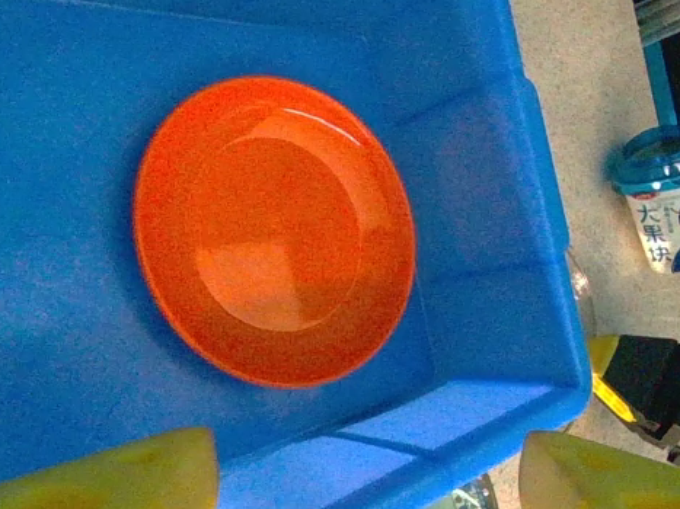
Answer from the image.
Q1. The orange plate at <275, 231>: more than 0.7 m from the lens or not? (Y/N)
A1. N

